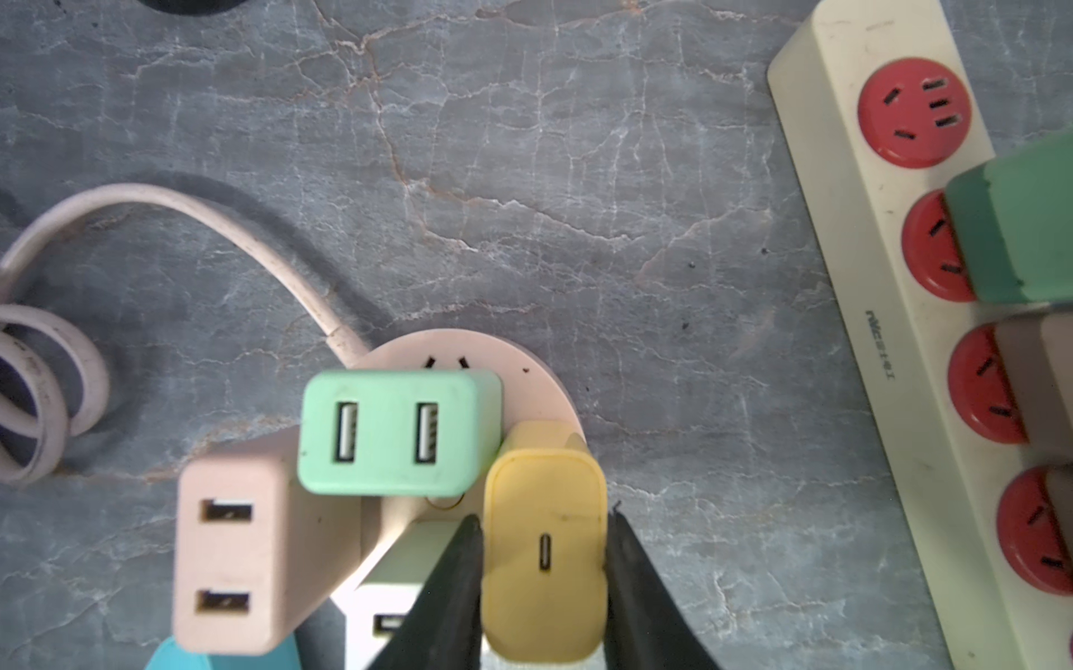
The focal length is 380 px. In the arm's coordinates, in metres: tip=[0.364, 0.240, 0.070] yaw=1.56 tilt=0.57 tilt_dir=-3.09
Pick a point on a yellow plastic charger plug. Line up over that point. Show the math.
Yellow plastic charger plug: pixel (544, 579)
Going straight down, the gripper lands at: (541, 539)
Error right in the image ≈ 0.001 m
Error up in the image ≈ -0.001 m
Image right, in the arm's axes = (cos(yaw), sin(yaw)) = (cos(1.56), sin(1.56)) = (0.011, 1.000)
Image up, in the arm's axes = (-sin(yaw), cos(yaw)) = (-1.000, 0.011)
Move = error right × image right + error up × image up = 0.001 × (0.011, 1.000) + (-0.001) × (-1.000, 0.011) = (0.001, 0.001) m
Goal = tip + move = (0.364, 0.240) + (0.001, 0.001) = (0.365, 0.241) m
Length of the move = √(0.001² + 0.001²) = 0.001 m
Lined up already (within 0.02 m)? 0.001 < 0.02, so yes
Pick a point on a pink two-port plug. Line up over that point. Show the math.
Pink two-port plug: pixel (237, 546)
Going straight down, the gripper lands at: (541, 539)
Error right in the image ≈ -0.068 m
Error up in the image ≈ 0.002 m
Image right, in the arm's axes = (cos(yaw), sin(yaw)) = (cos(1.56), sin(1.56)) = (0.011, 1.000)
Image up, in the arm's axes = (-sin(yaw), cos(yaw)) = (-1.000, 0.011)
Move = error right × image right + error up × image up = -0.068 × (0.011, 1.000) + 0.002 × (-1.000, 0.011) = (-0.003, -0.068) m
Goal = tip + move = (0.364, 0.240) + (-0.003, -0.068) = (0.361, 0.172) m
Length of the move = √((-0.003)² + (-0.068)²) = 0.068 m
Lined up already (within 0.02 m)? 0.068 ≥ 0.02, so no
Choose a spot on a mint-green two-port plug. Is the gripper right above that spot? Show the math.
Mint-green two-port plug: pixel (397, 433)
Going straight down, the gripper lands at: (541, 539)
Error right in the image ≈ -0.032 m
Error up in the image ≈ 0.027 m
Image right, in the arm's axes = (cos(yaw), sin(yaw)) = (cos(1.56), sin(1.56)) = (0.011, 1.000)
Image up, in the arm's axes = (-sin(yaw), cos(yaw)) = (-1.000, 0.011)
Move = error right × image right + error up × image up = -0.032 × (0.011, 1.000) + 0.027 × (-1.000, 0.011) = (-0.027, -0.032) m
Goal = tip + move = (0.364, 0.240) + (-0.027, -0.032) = (0.337, 0.208) m
Length of the move = √((-0.027)² + (-0.032)²) = 0.042 m
Lined up (within 0.02 m)? 0.042 ≥ 0.02, so no
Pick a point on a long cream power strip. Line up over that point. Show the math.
Long cream power strip: pixel (883, 289)
Going straight down, the gripper lands at: (541, 539)
Error right in the image ≈ 0.122 m
Error up in the image ≈ 0.068 m
Image right, in the arm's axes = (cos(yaw), sin(yaw)) = (cos(1.56), sin(1.56)) = (0.011, 1.000)
Image up, in the arm's axes = (-sin(yaw), cos(yaw)) = (-1.000, 0.011)
Move = error right × image right + error up × image up = 0.122 × (0.011, 1.000) + 0.068 × (-1.000, 0.011) = (-0.067, 0.123) m
Goal = tip + move = (0.364, 0.240) + (-0.067, 0.123) = (0.297, 0.363) m
Length of the move = √((-0.067)² + 0.123²) = 0.140 m
Lined up already (within 0.02 m)? 0.140 ≥ 0.02, so no
